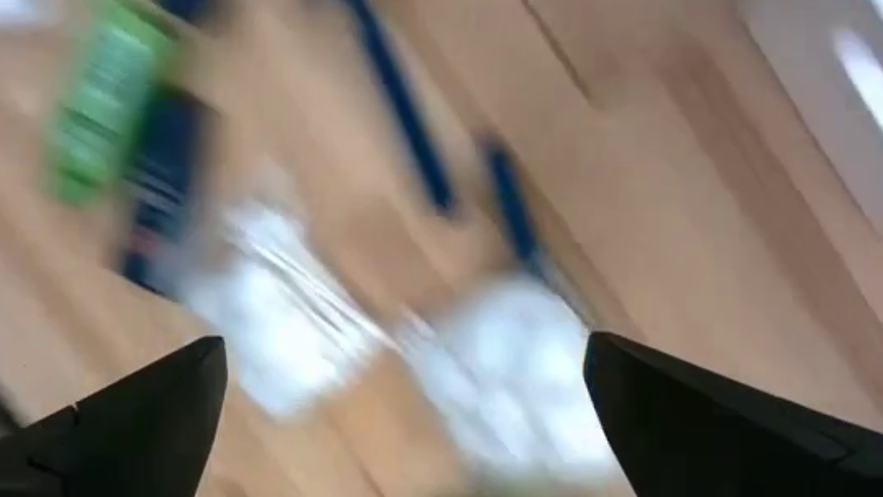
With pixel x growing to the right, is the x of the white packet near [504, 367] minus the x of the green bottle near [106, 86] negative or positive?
Positive.
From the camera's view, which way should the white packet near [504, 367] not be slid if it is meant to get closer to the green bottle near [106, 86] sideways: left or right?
Right.
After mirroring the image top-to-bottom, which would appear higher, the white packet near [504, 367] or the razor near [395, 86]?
The white packet.
